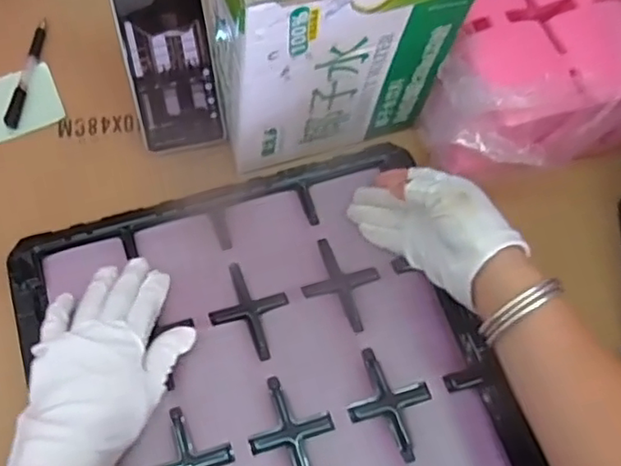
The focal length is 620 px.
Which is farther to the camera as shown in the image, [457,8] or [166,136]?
[166,136]

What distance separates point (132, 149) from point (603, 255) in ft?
1.492

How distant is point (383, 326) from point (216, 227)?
0.167 m

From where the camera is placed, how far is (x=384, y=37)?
49.3cm

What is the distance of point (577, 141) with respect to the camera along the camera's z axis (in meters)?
0.533

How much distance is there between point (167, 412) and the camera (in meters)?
0.479

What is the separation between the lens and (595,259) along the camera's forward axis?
62.6 cm

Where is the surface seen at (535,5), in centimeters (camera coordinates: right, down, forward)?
(19.1, -20.0, 59.1)

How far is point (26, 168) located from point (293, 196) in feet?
0.838

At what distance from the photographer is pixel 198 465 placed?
46.0cm

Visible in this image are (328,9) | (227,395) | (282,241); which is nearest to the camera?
(328,9)

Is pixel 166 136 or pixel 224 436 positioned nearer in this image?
pixel 224 436

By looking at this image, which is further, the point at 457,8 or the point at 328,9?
the point at 457,8

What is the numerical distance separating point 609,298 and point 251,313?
324 millimetres

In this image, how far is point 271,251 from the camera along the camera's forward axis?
1.802 feet

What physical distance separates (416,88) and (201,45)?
0.638ft

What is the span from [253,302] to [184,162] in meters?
0.162

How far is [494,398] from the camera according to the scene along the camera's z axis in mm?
524

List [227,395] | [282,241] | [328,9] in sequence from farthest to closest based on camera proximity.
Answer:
[282,241], [227,395], [328,9]

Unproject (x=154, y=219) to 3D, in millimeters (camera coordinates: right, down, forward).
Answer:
(-143, -11, 542)

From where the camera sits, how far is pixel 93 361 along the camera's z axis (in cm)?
43.9

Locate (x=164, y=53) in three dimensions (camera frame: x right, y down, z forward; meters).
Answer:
(-0.133, -0.158, 0.540)

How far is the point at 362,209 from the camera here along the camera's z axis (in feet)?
1.874
